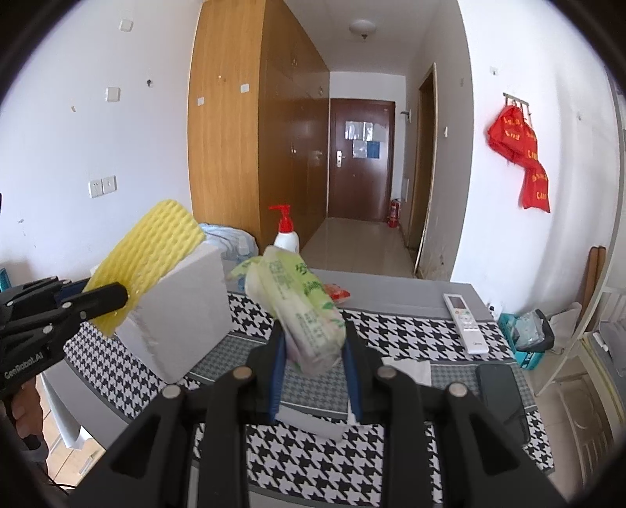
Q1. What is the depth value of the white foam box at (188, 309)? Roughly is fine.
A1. About 31 cm.

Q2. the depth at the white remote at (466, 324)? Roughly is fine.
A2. About 39 cm.

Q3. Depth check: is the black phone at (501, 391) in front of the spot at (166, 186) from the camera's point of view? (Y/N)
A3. Y.

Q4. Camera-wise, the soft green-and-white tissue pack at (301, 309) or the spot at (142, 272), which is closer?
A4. The soft green-and-white tissue pack at (301, 309).

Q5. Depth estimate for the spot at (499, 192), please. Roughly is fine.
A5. About 102 cm.

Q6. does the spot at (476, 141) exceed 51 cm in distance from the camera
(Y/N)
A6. Y.

